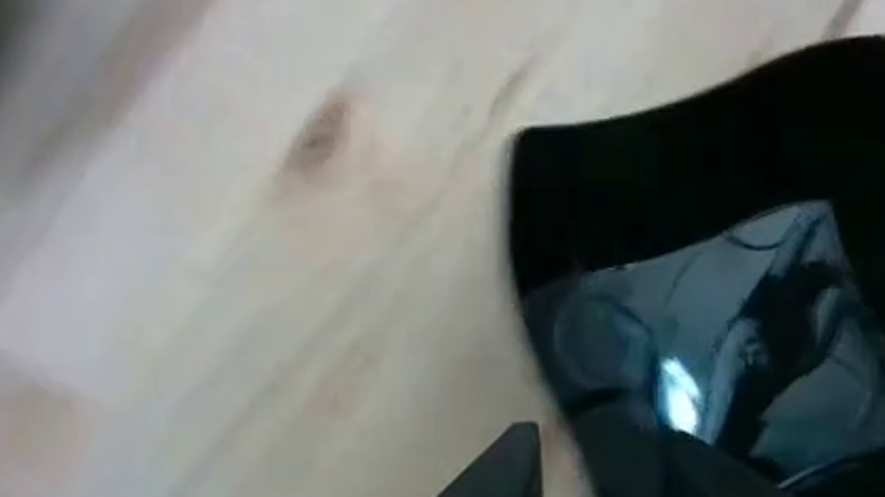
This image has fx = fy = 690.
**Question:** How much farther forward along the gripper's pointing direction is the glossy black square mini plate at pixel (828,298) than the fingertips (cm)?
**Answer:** 3.0 centimetres

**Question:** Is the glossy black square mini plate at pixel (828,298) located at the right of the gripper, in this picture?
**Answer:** Yes

